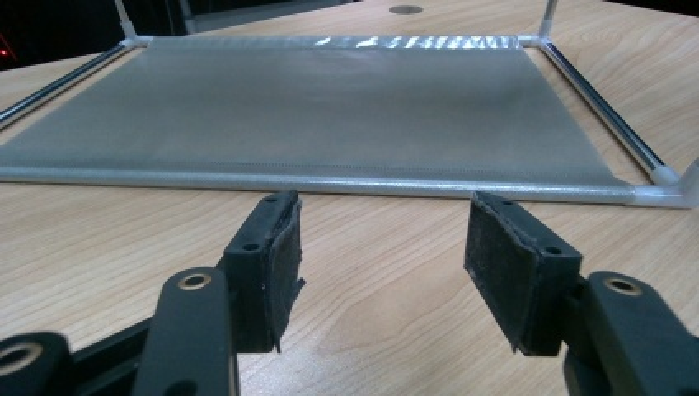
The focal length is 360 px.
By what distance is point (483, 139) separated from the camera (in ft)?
0.84

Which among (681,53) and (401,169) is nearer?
(401,169)

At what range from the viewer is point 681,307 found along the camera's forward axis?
154 millimetres

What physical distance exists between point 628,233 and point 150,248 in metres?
0.25

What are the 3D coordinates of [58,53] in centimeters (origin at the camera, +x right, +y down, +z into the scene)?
(-113.4, -56.4, 138.2)

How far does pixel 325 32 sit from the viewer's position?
455 mm

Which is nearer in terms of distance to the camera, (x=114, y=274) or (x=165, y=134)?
(x=114, y=274)

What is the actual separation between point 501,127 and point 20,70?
0.50m

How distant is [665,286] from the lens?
162mm

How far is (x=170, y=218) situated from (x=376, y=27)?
1.229ft

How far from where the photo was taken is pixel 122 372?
0.06 m

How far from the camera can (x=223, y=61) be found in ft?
1.26

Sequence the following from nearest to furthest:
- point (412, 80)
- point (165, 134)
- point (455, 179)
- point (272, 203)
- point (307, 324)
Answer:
point (272, 203) < point (307, 324) < point (455, 179) < point (165, 134) < point (412, 80)

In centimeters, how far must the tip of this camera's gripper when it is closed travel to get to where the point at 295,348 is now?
7.0

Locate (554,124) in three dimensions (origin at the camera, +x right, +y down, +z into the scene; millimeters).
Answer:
(155, -56, 269)

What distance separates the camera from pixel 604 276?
0.07 m

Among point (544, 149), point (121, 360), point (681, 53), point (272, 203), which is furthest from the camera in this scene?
point (681, 53)

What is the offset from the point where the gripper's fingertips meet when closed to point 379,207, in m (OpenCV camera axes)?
(0.008, -0.003, 0.095)

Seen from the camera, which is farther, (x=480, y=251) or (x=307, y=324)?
(x=307, y=324)

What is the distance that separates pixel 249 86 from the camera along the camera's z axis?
0.34 meters

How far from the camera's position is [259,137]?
10.51 inches

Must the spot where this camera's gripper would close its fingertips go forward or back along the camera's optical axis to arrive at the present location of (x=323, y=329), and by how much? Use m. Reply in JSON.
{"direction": "forward", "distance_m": 0.038}

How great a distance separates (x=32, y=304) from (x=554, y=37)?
1.690ft

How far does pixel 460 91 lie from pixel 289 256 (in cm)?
27.4

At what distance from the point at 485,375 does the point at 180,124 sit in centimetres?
27.2

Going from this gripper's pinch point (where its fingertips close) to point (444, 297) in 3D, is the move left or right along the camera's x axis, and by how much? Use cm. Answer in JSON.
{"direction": "right", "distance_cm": 3.3}

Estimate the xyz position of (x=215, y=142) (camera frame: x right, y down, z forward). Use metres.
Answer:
(-0.100, -0.041, 0.264)
